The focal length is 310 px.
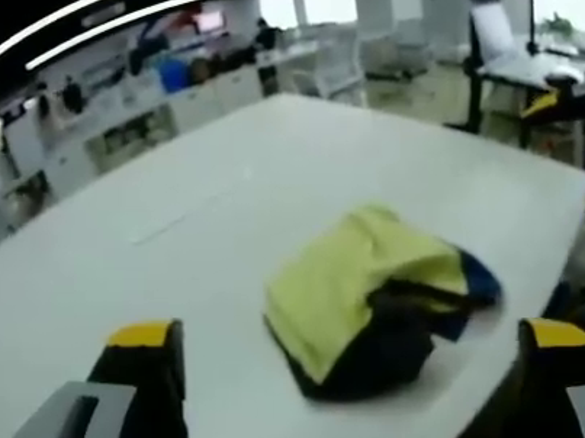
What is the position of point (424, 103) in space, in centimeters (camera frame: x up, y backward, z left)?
(121.1, -285.5, -136.0)

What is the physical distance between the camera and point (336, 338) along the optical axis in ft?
0.973

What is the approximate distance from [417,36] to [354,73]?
1.721 meters

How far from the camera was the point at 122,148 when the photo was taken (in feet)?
13.471

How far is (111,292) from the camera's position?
473 millimetres

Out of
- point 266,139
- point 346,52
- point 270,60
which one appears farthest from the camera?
point 270,60

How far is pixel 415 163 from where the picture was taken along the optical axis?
1.872ft

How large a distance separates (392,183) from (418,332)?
341 millimetres

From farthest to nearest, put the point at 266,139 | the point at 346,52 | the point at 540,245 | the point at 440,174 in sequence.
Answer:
1. the point at 346,52
2. the point at 266,139
3. the point at 440,174
4. the point at 540,245

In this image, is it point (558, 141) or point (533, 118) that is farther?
point (558, 141)

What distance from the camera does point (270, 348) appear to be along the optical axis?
0.333m

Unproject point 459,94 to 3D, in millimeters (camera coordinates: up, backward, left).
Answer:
(1394, -2891, -1842)

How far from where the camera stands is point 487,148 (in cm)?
55.3

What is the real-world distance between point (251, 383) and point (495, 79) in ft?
2.469

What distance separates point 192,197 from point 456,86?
371.1 centimetres

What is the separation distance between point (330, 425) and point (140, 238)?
51.1 cm

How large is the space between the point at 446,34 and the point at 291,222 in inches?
194.59

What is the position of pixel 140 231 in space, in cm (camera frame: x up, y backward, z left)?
(-3.2, -61.1, 33.3)

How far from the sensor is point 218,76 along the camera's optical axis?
233.4 cm

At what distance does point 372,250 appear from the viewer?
1.251ft

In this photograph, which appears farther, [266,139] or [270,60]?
[270,60]

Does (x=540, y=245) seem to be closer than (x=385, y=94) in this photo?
Yes

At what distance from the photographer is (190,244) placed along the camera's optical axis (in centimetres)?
53.3
